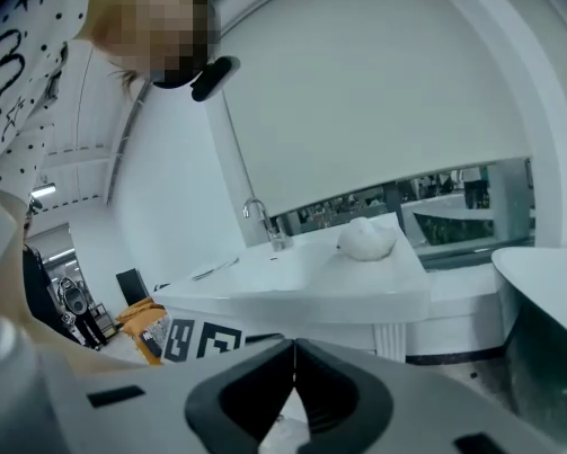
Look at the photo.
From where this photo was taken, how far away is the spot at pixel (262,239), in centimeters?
about 108.7 centimeters
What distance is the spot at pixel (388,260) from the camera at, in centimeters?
about 30.6 centimeters
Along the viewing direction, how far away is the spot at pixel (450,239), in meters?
about 1.026 meters
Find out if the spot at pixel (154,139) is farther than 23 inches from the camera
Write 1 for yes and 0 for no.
1
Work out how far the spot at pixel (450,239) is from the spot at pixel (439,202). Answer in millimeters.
about 323 millimeters
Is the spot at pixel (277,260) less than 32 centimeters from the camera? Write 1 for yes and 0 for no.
0
